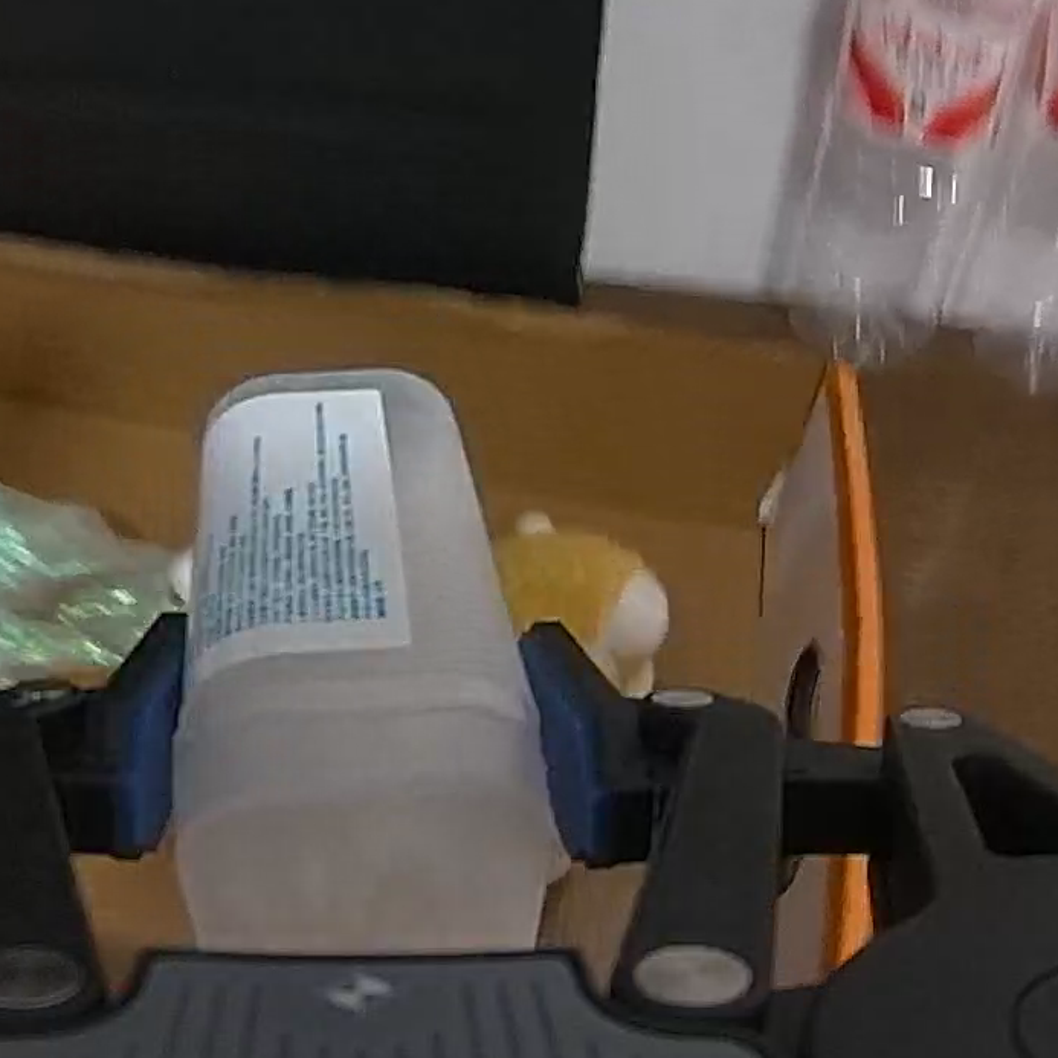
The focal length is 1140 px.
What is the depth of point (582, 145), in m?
0.30
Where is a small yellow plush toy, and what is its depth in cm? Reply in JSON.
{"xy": [588, 585], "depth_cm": 27.7}
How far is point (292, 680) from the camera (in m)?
0.11
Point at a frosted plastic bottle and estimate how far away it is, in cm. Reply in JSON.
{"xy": [359, 744], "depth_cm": 10.6}
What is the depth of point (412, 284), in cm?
34.4
